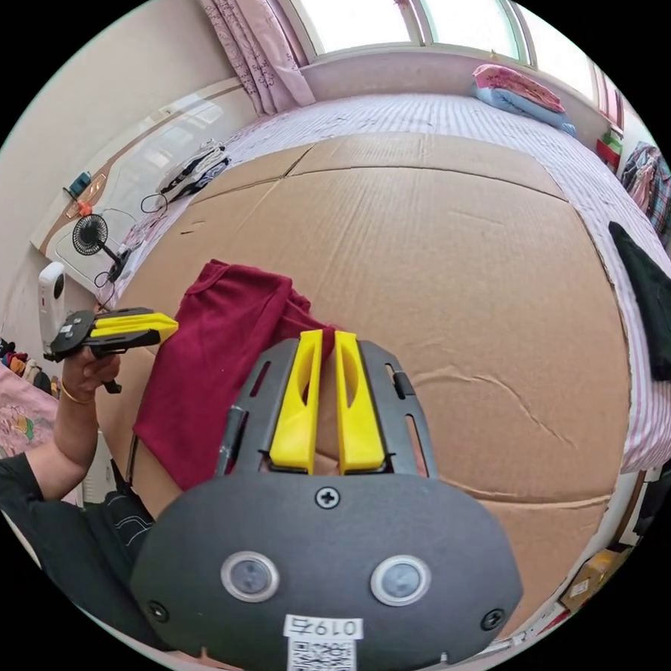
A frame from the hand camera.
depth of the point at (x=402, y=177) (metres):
0.318
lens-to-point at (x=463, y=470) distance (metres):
0.137
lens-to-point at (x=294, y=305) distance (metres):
0.223
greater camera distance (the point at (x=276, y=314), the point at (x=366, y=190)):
point at (x=366, y=190)
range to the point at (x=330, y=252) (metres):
0.272
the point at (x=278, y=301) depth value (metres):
0.218
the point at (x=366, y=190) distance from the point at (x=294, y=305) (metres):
0.263
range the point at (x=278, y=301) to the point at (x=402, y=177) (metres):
0.332
